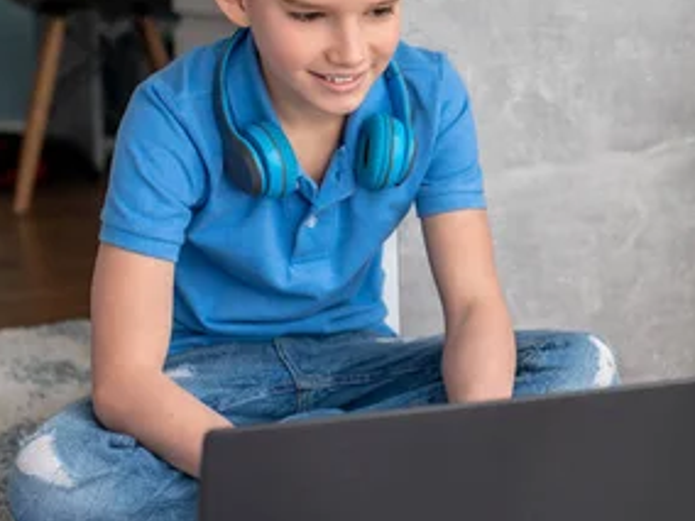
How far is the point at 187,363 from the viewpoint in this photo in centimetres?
129

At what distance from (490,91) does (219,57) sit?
38 centimetres

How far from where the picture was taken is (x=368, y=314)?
1.37m

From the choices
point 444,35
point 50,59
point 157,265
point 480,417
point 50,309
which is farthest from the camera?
point 50,59

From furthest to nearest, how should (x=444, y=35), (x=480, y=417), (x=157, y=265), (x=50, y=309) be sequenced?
(x=50, y=309) > (x=444, y=35) > (x=157, y=265) > (x=480, y=417)

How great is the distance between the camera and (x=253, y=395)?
50.5 inches

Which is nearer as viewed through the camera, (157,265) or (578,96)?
(157,265)

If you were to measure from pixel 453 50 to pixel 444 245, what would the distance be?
31 centimetres

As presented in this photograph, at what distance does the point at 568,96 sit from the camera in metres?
1.56

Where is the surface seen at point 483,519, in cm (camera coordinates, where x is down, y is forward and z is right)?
(15, 87, 8)

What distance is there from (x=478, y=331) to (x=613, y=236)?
438 millimetres

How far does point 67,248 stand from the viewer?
262 cm

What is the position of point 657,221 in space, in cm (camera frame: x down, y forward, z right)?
(-4, 162, 32)

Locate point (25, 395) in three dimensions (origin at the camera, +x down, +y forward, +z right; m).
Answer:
(0.15, 1.69, -0.35)

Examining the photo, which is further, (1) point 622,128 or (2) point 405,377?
(1) point 622,128

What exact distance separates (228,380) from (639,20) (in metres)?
0.60

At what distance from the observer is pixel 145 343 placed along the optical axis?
114cm

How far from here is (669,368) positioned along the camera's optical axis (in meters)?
1.66

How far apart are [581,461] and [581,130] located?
2.46ft

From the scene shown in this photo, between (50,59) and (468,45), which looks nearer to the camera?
(468,45)

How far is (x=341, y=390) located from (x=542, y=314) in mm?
358

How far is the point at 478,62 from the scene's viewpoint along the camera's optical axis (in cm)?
153

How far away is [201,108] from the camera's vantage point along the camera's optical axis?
1209 millimetres
